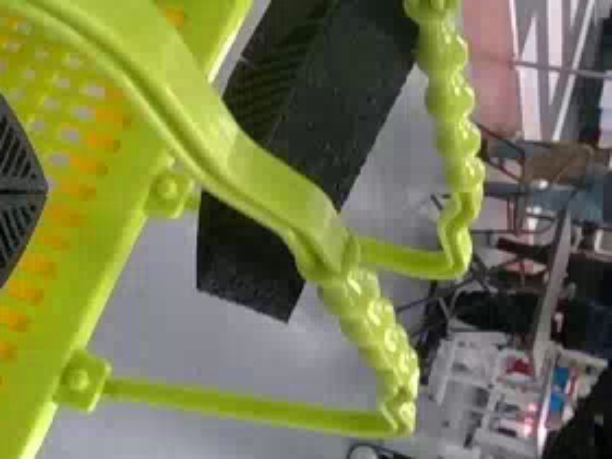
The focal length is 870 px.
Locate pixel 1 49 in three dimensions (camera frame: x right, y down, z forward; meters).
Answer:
(-0.147, -0.087, 0.410)

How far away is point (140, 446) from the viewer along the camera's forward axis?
241.6cm

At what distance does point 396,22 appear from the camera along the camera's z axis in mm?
222

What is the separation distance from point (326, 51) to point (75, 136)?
20.5 cm

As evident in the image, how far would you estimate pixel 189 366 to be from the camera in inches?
99.24

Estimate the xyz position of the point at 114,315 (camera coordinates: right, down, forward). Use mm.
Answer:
(-464, 208, 2102)

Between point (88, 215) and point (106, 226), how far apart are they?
0.01 m

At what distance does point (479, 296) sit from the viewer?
18.398 feet

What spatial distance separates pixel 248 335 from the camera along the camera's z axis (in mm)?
2917

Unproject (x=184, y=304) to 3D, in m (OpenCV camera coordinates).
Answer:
(-0.340, 0.209, 2.426)

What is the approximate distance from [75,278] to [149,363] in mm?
1994

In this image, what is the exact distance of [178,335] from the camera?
7.975 ft

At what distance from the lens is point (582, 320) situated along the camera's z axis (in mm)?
5457

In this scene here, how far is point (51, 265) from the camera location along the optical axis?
361mm

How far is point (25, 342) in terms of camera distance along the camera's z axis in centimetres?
34.8
